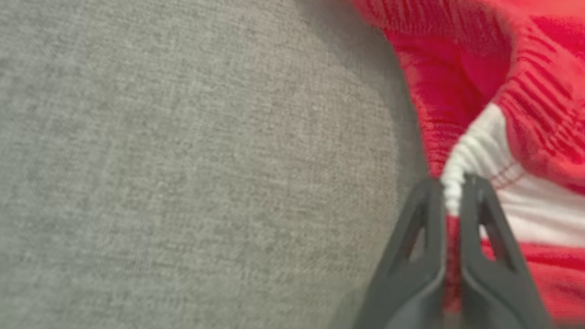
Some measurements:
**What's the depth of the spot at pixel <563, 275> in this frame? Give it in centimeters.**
Approx. 12.2 cm.

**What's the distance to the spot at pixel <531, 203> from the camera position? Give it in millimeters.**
Approx. 127 mm.

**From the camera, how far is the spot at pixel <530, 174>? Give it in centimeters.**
Approx. 12.8 cm.

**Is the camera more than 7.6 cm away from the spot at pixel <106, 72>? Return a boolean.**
True

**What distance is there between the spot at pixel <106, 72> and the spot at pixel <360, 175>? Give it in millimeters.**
Approx. 67 mm.

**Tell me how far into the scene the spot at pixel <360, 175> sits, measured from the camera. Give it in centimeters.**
Approx. 14.4 cm.

